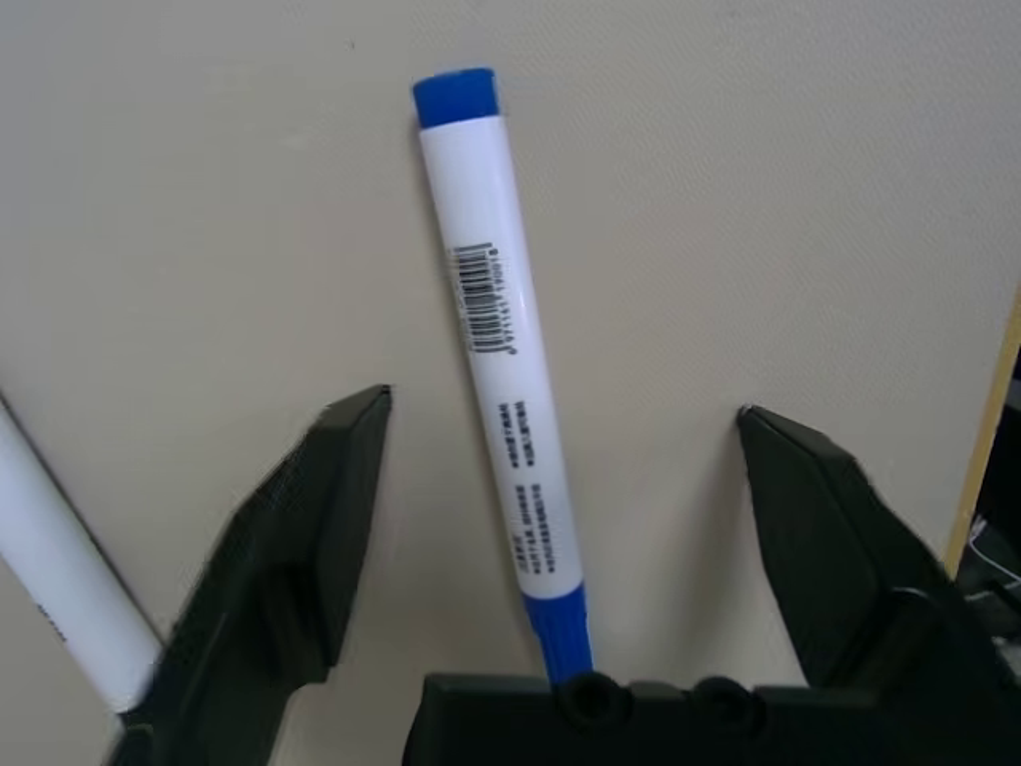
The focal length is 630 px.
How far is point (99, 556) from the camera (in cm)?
15.1
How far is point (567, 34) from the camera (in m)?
0.114
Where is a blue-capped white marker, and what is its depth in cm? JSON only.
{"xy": [466, 147], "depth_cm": 11.0}
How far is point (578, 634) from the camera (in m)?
0.146
